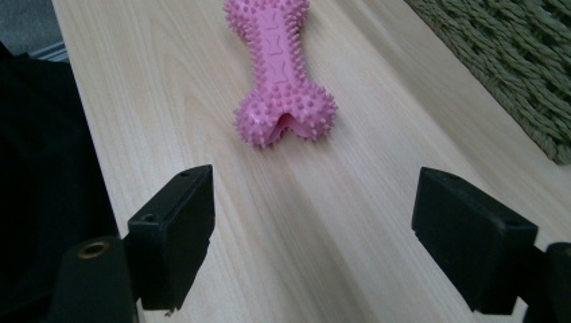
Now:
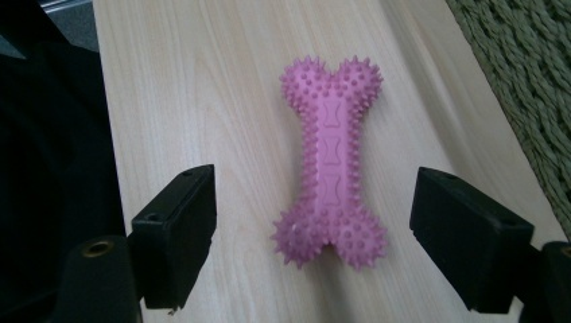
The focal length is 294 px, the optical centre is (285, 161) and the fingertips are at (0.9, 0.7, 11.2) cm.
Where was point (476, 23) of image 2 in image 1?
out of view
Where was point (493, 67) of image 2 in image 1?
out of view
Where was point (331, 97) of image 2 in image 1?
[268, 9]
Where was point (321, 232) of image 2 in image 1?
[276, 104]
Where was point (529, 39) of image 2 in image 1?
out of view
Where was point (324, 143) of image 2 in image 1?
[266, 41]
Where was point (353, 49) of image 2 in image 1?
out of view
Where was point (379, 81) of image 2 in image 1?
out of view
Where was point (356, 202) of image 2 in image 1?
[302, 79]
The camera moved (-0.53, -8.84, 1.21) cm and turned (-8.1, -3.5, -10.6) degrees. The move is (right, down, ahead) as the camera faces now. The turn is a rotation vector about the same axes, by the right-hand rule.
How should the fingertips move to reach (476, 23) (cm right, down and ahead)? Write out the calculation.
In image 1: out of view, so can't triangulate
Depth by eye: about 18.0 cm
Right of the camera = (x - centre x) * depth / focal length = (476 - 285) * 18.0 / 294 = 11.7 cm
Down from the camera = (y - centre y) * depth / focal length = (23 - 161) * 18.0 / 294 = -8.4 cm
From the fingertips = (right, down, depth) - fingertips = (11.7, -8.4, 18.0) - (0.9, 0.7, 11.2) = (10.8, -9.1, 6.8) cm
Between the fingers? no
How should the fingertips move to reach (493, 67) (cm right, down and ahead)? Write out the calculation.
In image 1: out of view, so can't triangulate
Depth by eye: about 17.6 cm
Right of the camera: about 12.6 cm
Down from the camera: about -5.7 cm
From the fingertips = (right, down, depth) - fingertips = (12.6, -5.7, 17.6) - (0.9, 0.7, 11.2) = (11.7, -6.4, 6.4) cm
Between the fingers? no
